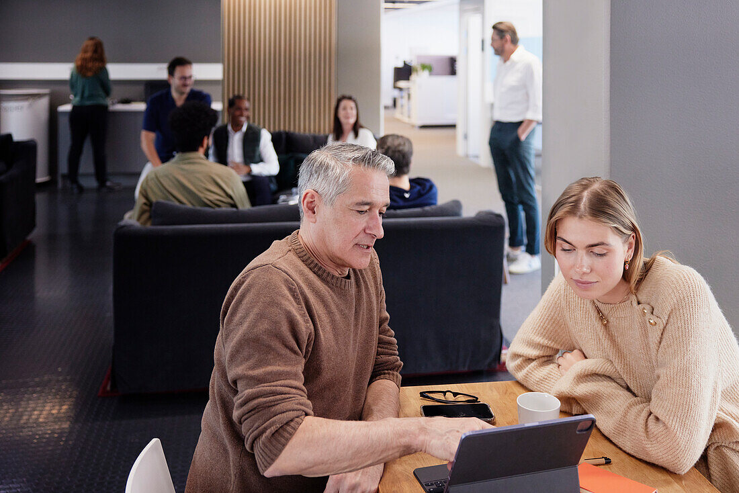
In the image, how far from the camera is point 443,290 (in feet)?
11.4

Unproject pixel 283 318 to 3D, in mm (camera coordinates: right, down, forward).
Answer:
(-170, 142, 1374)

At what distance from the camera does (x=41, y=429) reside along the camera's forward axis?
120 inches

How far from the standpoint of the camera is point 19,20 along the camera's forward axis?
9.39 metres

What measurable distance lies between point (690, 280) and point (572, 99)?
1.18 meters

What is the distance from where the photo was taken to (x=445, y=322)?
11.6 feet

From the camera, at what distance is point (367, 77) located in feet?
26.5

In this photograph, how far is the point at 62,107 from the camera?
9.16 metres

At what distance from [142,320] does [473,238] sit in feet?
5.35

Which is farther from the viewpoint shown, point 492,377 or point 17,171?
point 17,171

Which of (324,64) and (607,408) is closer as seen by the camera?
(607,408)

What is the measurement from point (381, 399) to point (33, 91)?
29.2 ft

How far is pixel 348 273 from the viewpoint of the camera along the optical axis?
1.66 meters

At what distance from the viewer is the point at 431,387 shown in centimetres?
190

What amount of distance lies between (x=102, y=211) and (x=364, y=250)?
690 cm

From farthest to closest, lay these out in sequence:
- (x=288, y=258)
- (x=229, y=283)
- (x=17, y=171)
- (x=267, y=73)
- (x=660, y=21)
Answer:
(x=267, y=73) → (x=17, y=171) → (x=229, y=283) → (x=660, y=21) → (x=288, y=258)

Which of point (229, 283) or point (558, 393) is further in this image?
point (229, 283)

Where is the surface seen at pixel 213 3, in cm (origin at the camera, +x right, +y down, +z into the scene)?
(-218, -340, 975)

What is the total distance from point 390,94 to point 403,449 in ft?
79.2

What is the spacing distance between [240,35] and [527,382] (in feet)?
22.8

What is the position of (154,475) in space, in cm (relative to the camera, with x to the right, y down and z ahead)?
(-45, 48, 147)

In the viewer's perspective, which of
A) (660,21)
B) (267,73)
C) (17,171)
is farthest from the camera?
(267,73)

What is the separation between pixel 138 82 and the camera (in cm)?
980
